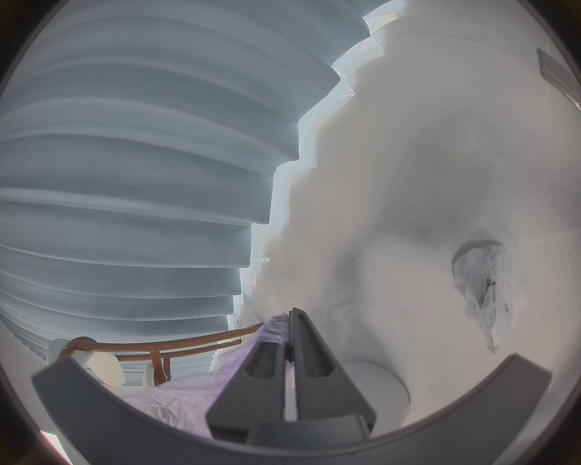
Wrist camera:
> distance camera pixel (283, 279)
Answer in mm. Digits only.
471
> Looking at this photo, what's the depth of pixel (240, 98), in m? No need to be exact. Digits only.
0.31
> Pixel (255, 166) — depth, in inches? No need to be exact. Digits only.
18
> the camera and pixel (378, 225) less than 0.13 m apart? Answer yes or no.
No
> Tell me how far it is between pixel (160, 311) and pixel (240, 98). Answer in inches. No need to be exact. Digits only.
34
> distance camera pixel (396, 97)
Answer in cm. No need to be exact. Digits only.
22
